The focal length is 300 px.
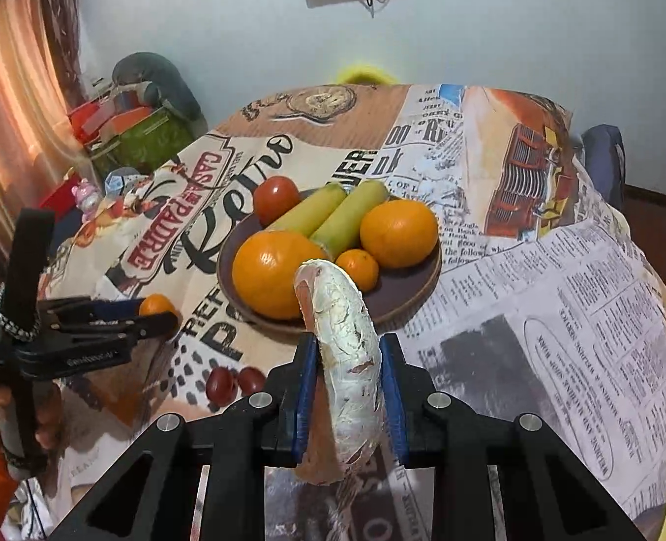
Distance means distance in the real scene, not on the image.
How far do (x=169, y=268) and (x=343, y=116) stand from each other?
1.206 ft

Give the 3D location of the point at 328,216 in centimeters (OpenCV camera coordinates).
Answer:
(-0.4, -4.8, 27.2)

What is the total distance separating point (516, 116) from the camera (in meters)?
0.352

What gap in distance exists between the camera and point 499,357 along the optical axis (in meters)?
0.175

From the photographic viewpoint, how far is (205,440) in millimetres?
63

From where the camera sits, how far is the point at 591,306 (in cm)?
17.5

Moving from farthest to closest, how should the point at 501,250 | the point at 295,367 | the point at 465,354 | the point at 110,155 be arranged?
the point at 110,155, the point at 501,250, the point at 465,354, the point at 295,367

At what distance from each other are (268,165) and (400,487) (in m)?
0.393

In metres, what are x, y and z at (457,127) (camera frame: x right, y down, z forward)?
(0.174, -0.203, 0.372)

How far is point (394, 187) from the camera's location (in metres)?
0.331

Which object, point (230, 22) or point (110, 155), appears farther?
point (110, 155)

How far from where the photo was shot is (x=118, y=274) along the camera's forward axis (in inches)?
11.30

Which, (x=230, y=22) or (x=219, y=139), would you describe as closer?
(x=219, y=139)

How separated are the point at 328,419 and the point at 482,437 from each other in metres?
0.055

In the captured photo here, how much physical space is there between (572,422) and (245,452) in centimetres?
19.0

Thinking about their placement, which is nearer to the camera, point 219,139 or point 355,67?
point 219,139

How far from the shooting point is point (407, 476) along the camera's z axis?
138 mm

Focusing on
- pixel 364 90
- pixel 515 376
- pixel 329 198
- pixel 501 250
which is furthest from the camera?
pixel 364 90

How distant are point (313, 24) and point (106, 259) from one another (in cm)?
119.3

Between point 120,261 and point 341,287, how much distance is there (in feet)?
1.017

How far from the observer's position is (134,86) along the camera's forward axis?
3.579 feet

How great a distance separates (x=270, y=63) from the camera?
111.8cm

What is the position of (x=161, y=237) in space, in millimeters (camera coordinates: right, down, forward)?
(-219, -42, 342)
